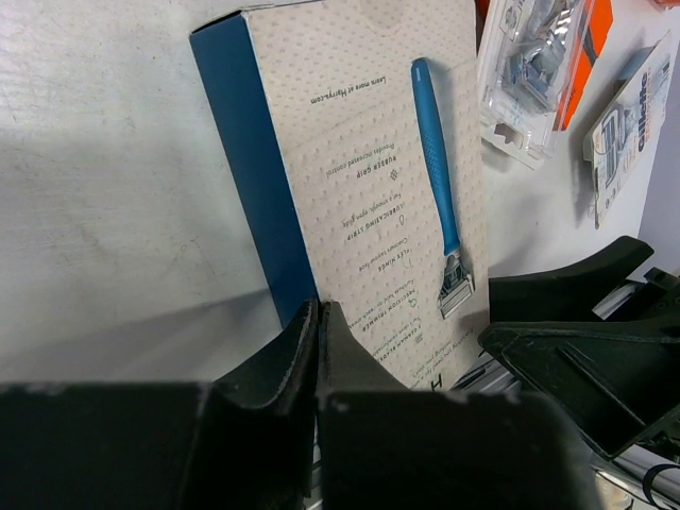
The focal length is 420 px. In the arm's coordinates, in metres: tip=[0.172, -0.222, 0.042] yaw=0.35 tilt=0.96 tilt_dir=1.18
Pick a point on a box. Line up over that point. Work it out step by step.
Box: at (308, 80)
Spot straight below the gripper: (282, 291)
Offset right in the image: about -0.008 m, ignoring height (the point only appears right of the landing spot because of the viewpoint)
Offset up in the image: about 0.074 m
Image right, in the arm's axes = (cos(yaw), sin(yaw)) = (cos(0.35), sin(0.35)) = (0.939, 0.343)
Image up, in the arm's axes = (-sin(yaw), cos(yaw)) = (-0.343, 0.939)
Move = offset right * image right + offset up * image up = -0.008 * (0.939, 0.343) + 0.074 * (-0.343, 0.939) = (-0.033, 0.067) m
New position = tip + move = (0.172, -0.222) + (-0.033, 0.067) = (0.139, -0.155) m
Distance to move = sqrt((-0.033)^2 + 0.067^2) = 0.075 m
Lined up to begin with (within 0.02 m)? 0.075 >= 0.02, so no
